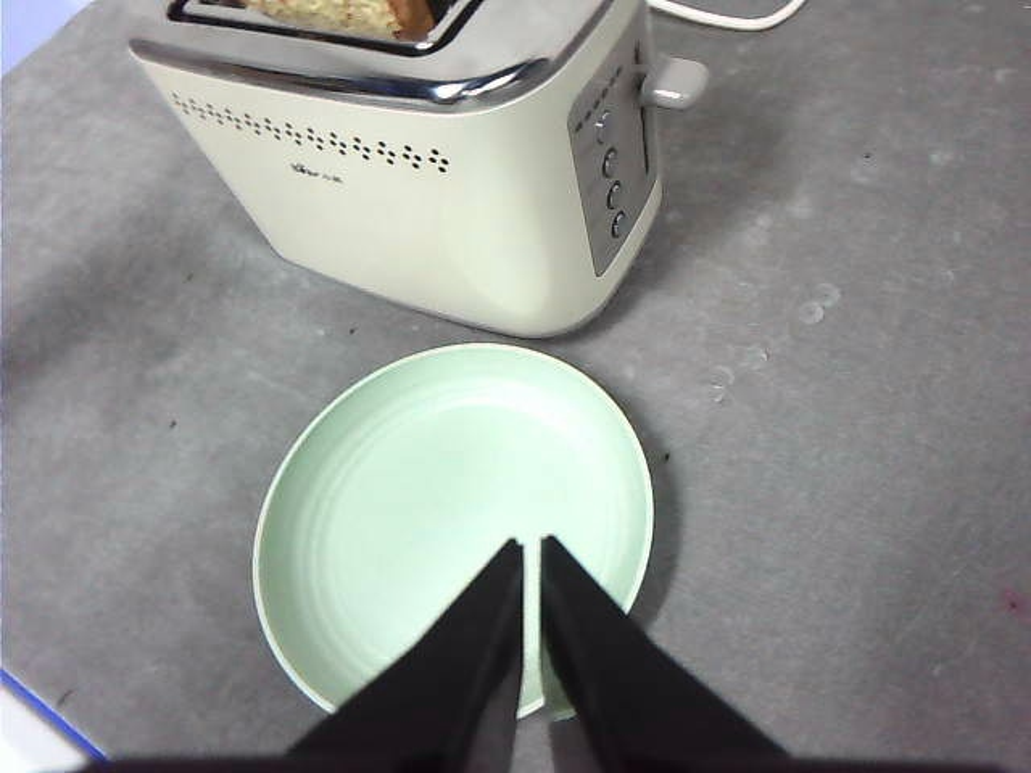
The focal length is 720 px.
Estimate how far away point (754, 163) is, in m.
0.472
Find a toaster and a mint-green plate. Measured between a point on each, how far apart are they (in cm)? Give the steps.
Toaster: at (463, 173), depth ≈ 30.8 cm
Mint-green plate: at (471, 446), depth ≈ 39.8 cm
Difference across the image ≈ 12.4 cm
Depth difference = 39.8 - 30.8 = 9.0 cm
Distance = √(difference across the image² + depth difference²) = √(12.4² + 9.0²) = 15.3 cm
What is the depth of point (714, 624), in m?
0.329
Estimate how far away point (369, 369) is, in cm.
44.2
